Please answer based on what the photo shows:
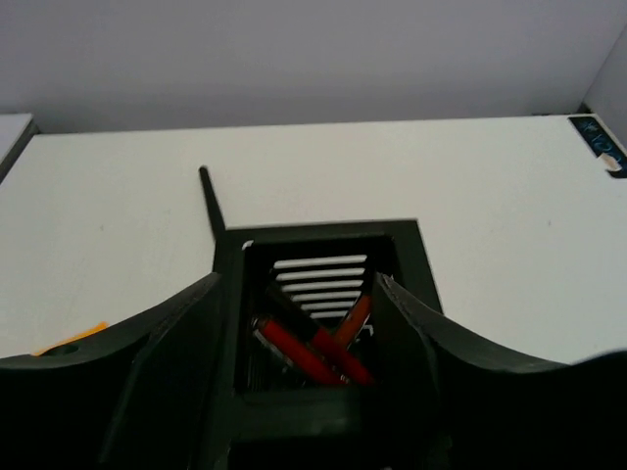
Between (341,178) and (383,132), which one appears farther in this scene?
(383,132)

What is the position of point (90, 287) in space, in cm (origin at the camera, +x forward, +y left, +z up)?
(33.4, 19.6, -4.1)

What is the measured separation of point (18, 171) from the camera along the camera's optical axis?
430 mm

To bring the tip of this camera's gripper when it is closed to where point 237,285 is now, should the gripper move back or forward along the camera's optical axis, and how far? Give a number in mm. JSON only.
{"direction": "forward", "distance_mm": 30}

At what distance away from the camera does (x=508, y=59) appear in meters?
0.47

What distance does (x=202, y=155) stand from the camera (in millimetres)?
440

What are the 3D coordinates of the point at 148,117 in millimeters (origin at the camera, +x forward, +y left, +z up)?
(504, 219, 164)

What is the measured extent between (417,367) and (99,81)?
1.717 ft

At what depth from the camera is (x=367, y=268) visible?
217 millimetres

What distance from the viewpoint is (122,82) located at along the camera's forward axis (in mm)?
467

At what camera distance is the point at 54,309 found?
321 millimetres

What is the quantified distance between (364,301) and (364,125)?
0.30 metres

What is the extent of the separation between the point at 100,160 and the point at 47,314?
0.652 feet

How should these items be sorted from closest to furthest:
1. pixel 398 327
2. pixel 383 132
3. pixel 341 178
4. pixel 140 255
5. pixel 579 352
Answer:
1. pixel 398 327
2. pixel 579 352
3. pixel 140 255
4. pixel 341 178
5. pixel 383 132

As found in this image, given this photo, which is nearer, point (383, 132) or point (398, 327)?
point (398, 327)

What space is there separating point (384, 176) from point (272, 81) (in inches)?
7.55

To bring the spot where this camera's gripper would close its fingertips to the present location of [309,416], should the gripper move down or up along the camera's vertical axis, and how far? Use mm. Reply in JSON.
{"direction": "down", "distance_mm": 49}

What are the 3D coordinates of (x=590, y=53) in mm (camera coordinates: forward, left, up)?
(465, -339, 230)

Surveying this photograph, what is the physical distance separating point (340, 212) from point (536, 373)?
340 mm

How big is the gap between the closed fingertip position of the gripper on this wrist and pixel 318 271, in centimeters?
7.0

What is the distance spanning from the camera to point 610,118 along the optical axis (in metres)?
0.47

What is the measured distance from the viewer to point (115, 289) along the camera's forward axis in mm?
332

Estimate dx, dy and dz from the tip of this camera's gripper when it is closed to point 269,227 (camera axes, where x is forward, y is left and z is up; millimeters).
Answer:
(52, 17, 23)

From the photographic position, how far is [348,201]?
0.39 m

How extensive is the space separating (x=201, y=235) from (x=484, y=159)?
31.5 centimetres

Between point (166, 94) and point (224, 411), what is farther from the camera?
point (166, 94)

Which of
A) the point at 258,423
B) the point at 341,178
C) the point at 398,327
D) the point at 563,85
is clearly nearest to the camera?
the point at 398,327
